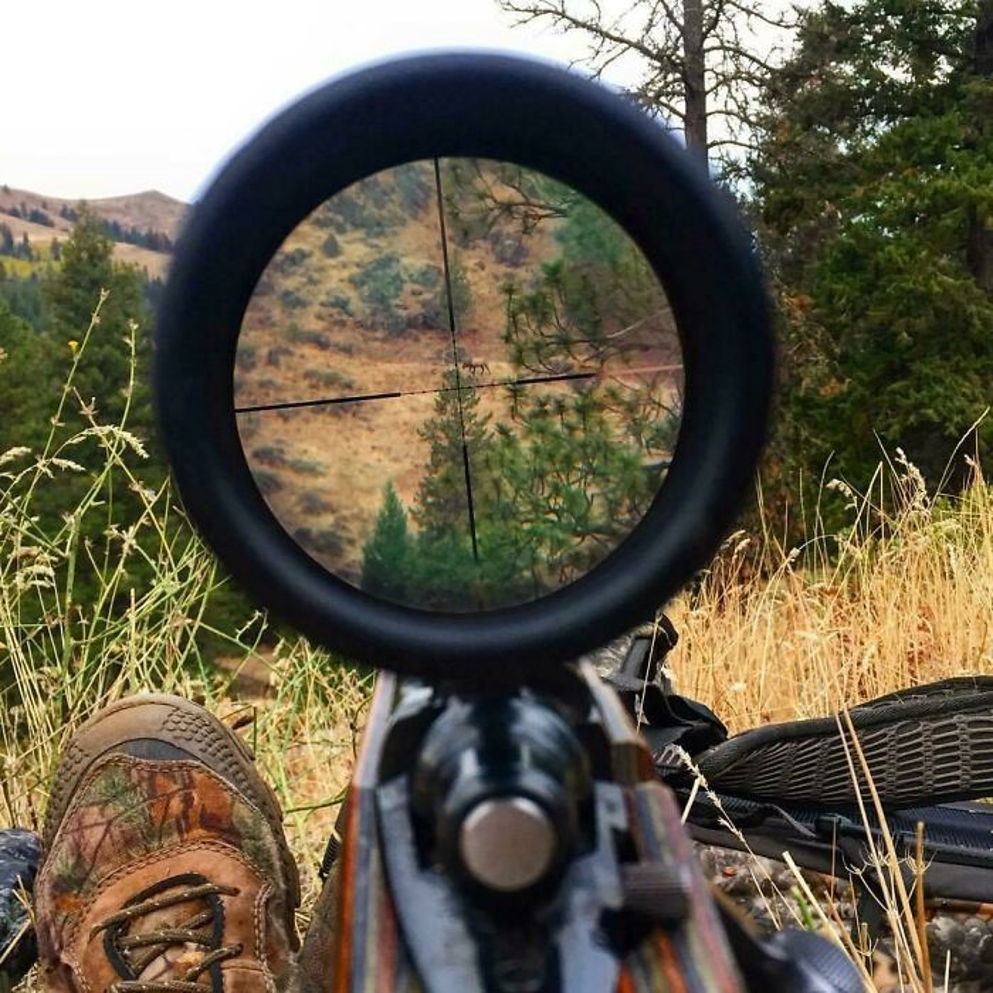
1. What is the distance between the camera and the camouflage hiking boot? Give it in inches. Round it.
30 inches
2. Estimate how far from the lens point x=448, y=519 is. Give it in inches. Round it.
20 inches
3. Tell me how far into the scene point x=322, y=231 sits, measured from the camera. Give it in inches. Round it.
19 inches
4. Guess how far point x=467, y=483 is from the lens. Give it in inches. Round it.
20 inches
5. Roughly how far is point x=216, y=260 from the camouflage hiking boot at x=165, y=860 in the actual scene? Give it in inches. Round it.
15 inches
6. What is the distance between the camera and point x=216, y=260? Give it in inches. Round it.
18 inches
7. distance point x=322, y=231 and point x=448, y=519
Give it in inches. Round it.
4 inches
